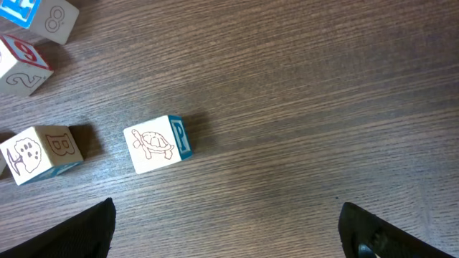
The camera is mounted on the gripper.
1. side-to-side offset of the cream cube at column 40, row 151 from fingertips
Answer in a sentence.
The lateral move that lines the hand up with the cream cube at column 40, row 151 is 12.2 centimeters left.
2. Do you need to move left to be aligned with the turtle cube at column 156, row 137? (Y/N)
Y.
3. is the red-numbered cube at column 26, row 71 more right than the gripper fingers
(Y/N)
N.
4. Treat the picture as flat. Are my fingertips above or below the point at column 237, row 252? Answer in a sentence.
In the picture, the fingertips are above the point at column 237, row 252.
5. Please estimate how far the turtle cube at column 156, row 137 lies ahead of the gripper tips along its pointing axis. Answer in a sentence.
Moving straight along its axis, the tool tip reaches the level of the turtle cube at column 156, row 137 after 5.5 centimeters.
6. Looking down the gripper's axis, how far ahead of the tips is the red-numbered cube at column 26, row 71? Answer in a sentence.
In the pointing direction, the distance still to close between the jaws and the red-numbered cube at column 26, row 71 is 9.2 centimeters.
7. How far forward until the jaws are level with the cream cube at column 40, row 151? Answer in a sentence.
Along the tool axis, the cream cube at column 40, row 151 sits beyond the tool tip by 5.7 centimeters.
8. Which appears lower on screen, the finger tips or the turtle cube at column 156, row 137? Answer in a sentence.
In the picture, the finger tips appear lower than the turtle cube at column 156, row 137.
